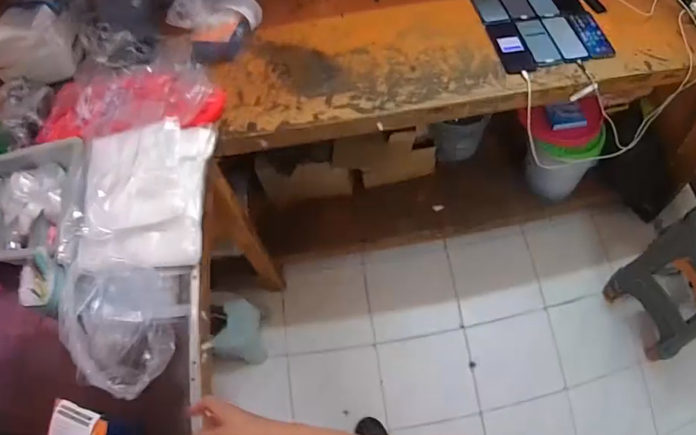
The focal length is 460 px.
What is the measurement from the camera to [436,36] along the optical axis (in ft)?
3.431

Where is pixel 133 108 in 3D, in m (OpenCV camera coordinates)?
(-0.498, -0.240, 0.960)

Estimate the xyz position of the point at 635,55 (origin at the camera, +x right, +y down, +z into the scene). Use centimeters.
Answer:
(73.4, -38.4, 94.5)

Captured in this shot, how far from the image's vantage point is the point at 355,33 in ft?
3.527

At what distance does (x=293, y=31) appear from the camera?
1101 millimetres

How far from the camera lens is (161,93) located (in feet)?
3.248

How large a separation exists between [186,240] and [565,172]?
1162mm

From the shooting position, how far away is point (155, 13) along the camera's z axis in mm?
1149

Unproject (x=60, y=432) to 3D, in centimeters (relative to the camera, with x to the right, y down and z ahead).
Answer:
(-43.4, 34.8, 55.0)

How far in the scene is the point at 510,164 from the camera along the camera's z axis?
1615mm

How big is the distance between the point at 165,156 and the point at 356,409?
1030 millimetres

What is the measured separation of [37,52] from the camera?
1.029 metres

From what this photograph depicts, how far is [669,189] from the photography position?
4.672ft

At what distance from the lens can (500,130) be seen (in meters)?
1.595
